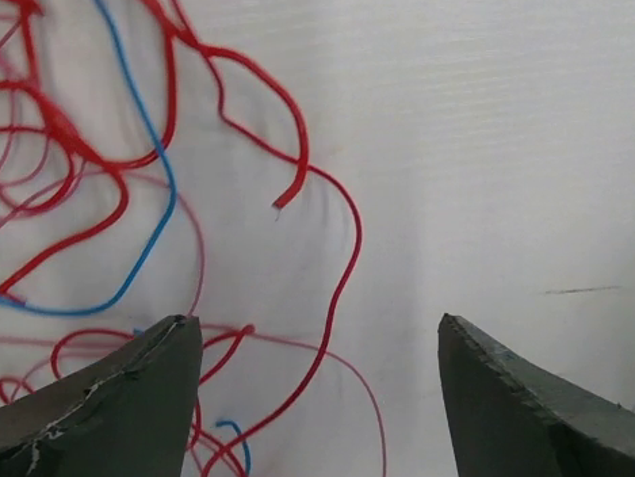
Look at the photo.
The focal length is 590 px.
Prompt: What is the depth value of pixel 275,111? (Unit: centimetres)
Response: 18.1 cm

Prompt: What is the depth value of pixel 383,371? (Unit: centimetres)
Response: 22.7 cm

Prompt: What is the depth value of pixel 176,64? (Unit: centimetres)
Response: 17.2 cm

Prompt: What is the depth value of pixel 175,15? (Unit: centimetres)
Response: 16.7 cm

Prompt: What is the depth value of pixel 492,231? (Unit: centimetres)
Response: 20.7 cm

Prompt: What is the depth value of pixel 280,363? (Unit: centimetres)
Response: 22.0 cm

